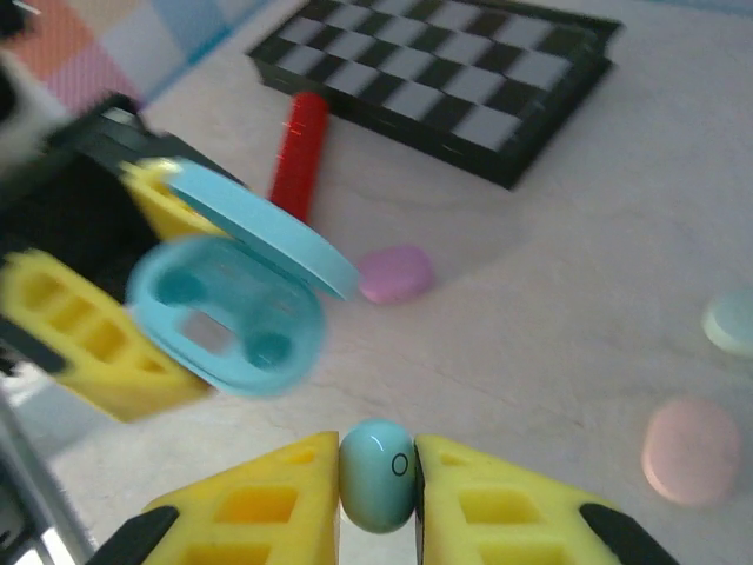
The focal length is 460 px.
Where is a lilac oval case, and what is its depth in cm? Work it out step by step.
Location: (394, 273)
Endpoints: (391, 248), (400, 301)
Span in the image = sqrt((400 - 391)**2 + (301 - 248)**2) = 54 px
True span ~ 4.3 cm
Depth = focal length * true span / span in the image = 460 * 4.3 / 54 = 36.6 cm
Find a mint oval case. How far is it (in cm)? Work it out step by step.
Location: (732, 320)
Endpoints: (727, 293), (727, 352)
Span in the image = 352 - 293 = 59 px
True span ~ 3.7 cm
Depth = focal length * true span / span in the image = 460 * 3.7 / 59 = 28.8 cm
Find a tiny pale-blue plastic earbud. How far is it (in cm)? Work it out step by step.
Location: (377, 482)
Endpoints: (378, 419), (378, 533)
Span in the image = 533 - 419 = 114 px
True span ~ 2.1 cm
Depth = focal length * true span / span in the image = 460 * 2.1 / 114 = 8.5 cm
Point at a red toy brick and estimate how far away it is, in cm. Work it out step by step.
Location: (301, 154)
Endpoints: (278, 152), (320, 159)
Span in the image = sqrt((320 - 278)**2 + (159 - 152)**2) = 43 px
True span ~ 4.0 cm
Depth = focal length * true span / span in the image = 460 * 4.0 / 43 = 42.8 cm
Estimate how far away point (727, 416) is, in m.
0.258
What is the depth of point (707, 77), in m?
0.409
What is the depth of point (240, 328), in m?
0.130
